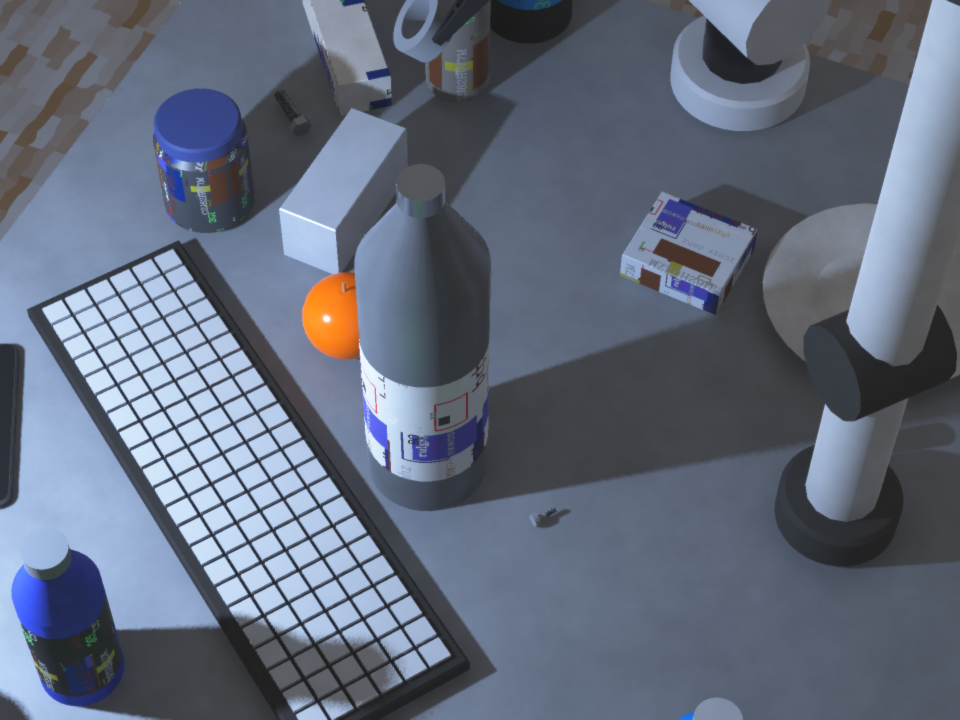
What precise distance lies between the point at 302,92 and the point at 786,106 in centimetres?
40.1

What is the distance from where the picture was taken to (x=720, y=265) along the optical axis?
1613 mm

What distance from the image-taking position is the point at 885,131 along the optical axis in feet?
5.681

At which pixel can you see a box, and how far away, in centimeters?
(343, 191), 161.6 centimeters

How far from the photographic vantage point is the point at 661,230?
5.359 feet

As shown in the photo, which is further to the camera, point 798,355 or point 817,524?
point 798,355

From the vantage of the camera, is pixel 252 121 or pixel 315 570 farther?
pixel 252 121

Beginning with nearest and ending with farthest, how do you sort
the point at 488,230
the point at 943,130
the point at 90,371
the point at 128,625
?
1. the point at 943,130
2. the point at 128,625
3. the point at 90,371
4. the point at 488,230

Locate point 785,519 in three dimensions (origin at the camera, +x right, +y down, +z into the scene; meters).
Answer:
(0.216, 0.113, 1.483)

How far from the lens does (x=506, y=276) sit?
1.640 metres

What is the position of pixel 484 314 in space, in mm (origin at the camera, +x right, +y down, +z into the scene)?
(3, -30, 1366)

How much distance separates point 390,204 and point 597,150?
0.178 metres

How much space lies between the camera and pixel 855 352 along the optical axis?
1.312 m

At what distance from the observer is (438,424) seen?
4.675 feet

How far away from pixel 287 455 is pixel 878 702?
1.483ft

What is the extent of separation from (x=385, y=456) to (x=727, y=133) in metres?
0.450

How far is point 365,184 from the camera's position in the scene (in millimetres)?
1620

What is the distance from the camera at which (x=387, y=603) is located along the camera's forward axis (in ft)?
4.765
